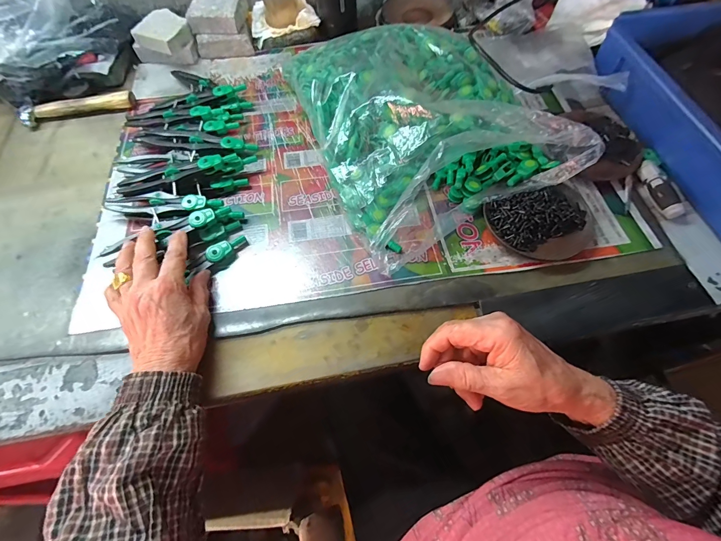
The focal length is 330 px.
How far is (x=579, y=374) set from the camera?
0.264 meters

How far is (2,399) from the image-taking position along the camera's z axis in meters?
0.312

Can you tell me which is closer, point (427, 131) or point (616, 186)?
point (427, 131)

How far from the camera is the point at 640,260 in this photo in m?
0.361

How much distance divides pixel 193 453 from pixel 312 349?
0.123 meters

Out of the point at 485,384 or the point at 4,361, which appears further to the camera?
the point at 4,361

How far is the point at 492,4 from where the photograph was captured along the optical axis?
54.8 centimetres

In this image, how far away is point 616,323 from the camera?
1.073 feet

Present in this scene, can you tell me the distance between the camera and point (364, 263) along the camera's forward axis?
36.8 cm

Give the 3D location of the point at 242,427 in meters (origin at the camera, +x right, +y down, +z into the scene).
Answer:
(-0.298, 0.396, 0.844)

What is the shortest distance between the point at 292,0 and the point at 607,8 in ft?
1.727

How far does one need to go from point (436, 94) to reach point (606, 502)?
1.489 feet

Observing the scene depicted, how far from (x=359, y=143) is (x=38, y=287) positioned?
38.5cm

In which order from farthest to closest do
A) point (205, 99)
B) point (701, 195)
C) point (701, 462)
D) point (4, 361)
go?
point (205, 99), point (701, 195), point (4, 361), point (701, 462)

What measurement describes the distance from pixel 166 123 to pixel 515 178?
0.453 m

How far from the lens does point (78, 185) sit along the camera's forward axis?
0.435m

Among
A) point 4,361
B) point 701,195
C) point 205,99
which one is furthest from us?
point 205,99

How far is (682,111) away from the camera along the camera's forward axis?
0.377 meters

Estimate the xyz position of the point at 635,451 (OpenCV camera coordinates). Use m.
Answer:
(0.216, 0.142, 0.262)

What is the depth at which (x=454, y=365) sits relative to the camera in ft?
0.880

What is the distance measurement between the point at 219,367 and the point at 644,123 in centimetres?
58.2

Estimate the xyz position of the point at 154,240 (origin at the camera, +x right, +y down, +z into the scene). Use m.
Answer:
(-0.217, -0.031, 0.352)

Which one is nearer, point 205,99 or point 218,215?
point 218,215
